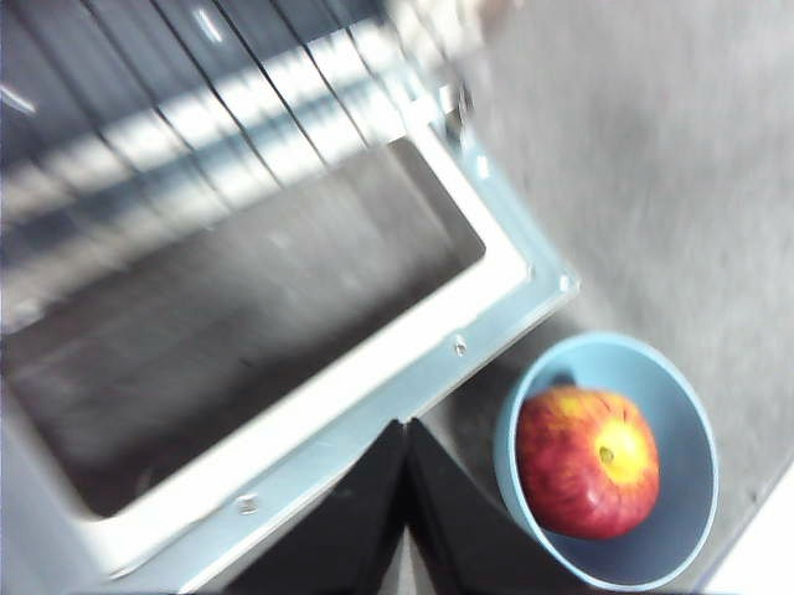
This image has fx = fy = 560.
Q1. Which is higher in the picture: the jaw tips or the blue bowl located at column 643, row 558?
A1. the jaw tips

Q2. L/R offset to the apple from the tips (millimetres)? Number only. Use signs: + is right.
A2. 82

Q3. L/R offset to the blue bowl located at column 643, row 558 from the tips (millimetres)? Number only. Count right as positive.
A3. 118

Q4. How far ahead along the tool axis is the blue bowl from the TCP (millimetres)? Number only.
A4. 116

